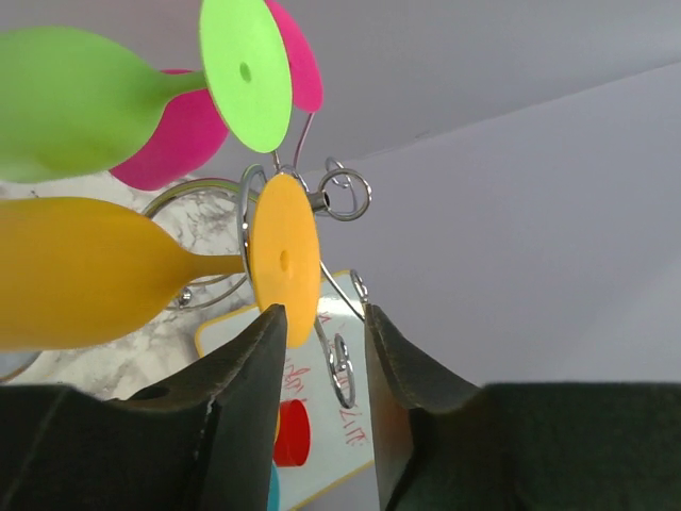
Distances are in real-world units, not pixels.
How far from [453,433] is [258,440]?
0.233ft

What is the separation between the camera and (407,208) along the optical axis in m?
0.84

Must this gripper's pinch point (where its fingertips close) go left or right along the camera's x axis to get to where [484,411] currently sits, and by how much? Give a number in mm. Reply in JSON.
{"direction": "right", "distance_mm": 19}

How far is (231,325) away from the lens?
2.085 feet

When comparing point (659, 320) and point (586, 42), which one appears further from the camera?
point (659, 320)

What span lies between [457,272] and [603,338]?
0.919 ft

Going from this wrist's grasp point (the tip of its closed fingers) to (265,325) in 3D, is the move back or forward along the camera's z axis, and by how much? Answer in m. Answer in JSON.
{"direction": "back", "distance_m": 0.028}

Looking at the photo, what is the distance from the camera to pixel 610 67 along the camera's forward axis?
0.69 meters

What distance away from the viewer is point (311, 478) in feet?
2.29

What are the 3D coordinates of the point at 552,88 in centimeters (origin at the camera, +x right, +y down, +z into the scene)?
(36.7, -30.2, 72.6)

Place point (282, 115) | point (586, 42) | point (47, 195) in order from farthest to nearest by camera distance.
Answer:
point (586, 42) → point (47, 195) → point (282, 115)

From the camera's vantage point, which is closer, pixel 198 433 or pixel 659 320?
pixel 198 433

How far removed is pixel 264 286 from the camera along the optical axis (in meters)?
0.16

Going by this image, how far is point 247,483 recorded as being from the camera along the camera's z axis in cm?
9.2

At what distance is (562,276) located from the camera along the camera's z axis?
75.9cm

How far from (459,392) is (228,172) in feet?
2.60

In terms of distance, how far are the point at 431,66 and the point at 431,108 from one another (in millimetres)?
140

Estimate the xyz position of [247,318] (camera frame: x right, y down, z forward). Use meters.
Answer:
(-0.150, 0.090, 0.647)

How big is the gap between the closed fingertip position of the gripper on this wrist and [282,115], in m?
0.11

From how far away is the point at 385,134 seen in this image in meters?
0.77

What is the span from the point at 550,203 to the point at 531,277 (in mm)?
141

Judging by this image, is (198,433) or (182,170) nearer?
(198,433)

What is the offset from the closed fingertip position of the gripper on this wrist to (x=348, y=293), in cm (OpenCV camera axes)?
(1.4, 3.7, 56.2)

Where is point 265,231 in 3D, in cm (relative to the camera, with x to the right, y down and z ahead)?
(-3.0, -1.1, 15.9)

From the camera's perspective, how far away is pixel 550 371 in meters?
0.76

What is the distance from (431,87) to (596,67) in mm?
292

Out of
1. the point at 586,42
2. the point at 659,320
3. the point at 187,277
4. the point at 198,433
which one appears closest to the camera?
the point at 198,433
